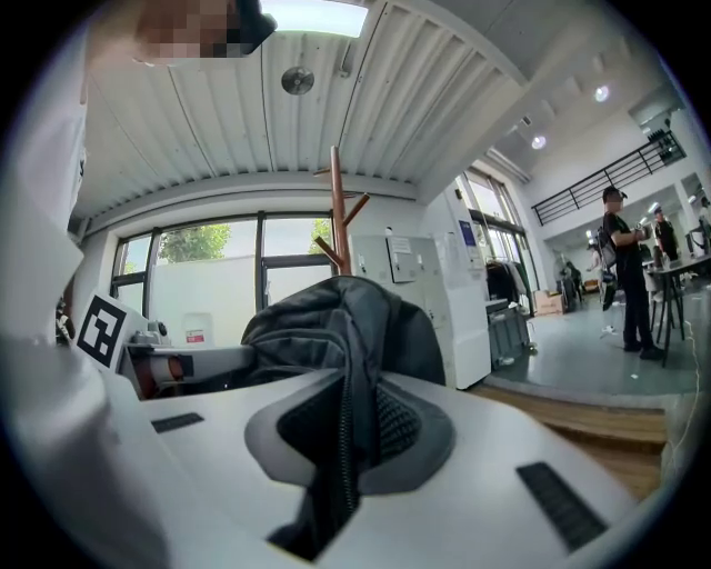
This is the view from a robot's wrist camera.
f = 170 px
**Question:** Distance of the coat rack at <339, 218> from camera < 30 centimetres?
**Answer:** No.

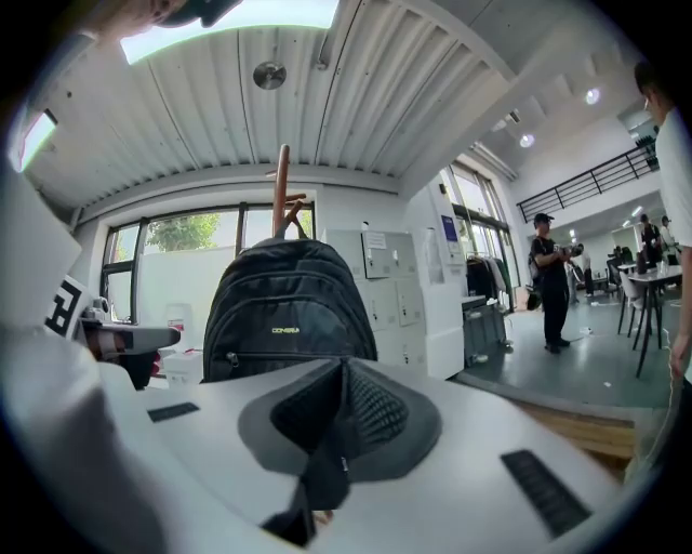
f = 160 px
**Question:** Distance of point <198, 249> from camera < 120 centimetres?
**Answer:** No.

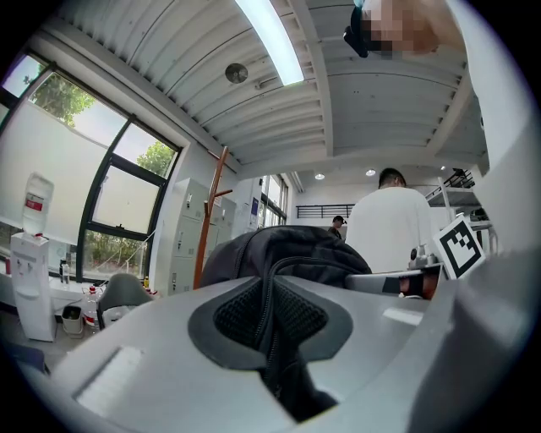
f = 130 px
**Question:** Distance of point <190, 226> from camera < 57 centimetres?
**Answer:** No.

